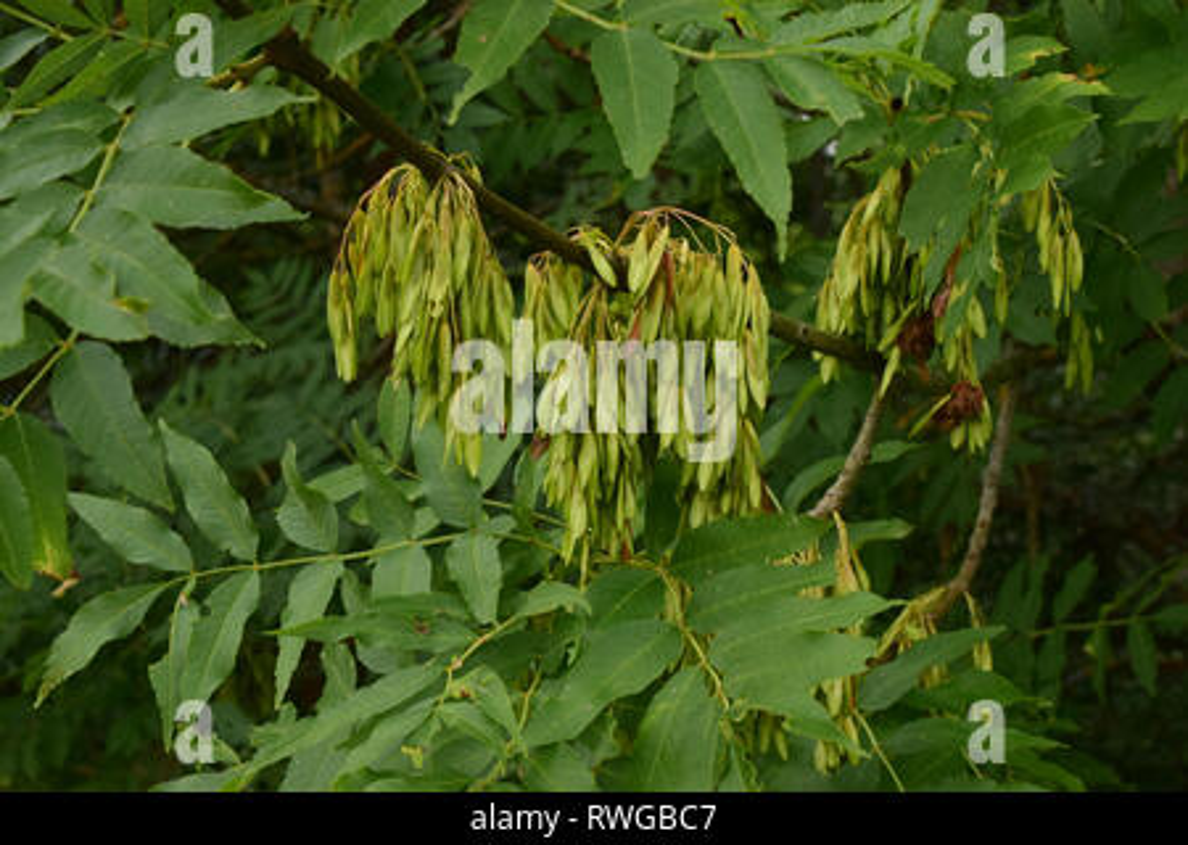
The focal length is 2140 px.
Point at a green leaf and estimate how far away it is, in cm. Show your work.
Location: (188, 191)
Edges: (109, 175), (302, 215)
Apparent size = √((302 - 109)² + (215 - 175)²) = 197 px
Real size ≈ 8.0 cm
Depth = focal length · real size / apparent size = 2140 · 8.0 / 197 = 86.9 cm
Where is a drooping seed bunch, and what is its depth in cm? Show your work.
Location: (671, 394)
Edges: (629, 547), (663, 209)
Apparent size = √((663 - 629)² + (547 - 209)²) = 340 px
Real size ≈ 15.2 cm
Depth = focal length · real size / apparent size = 2140 · 15.2 / 340 = 95.7 cm
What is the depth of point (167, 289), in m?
0.832
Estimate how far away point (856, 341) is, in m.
1.140
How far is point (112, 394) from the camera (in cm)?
88.7
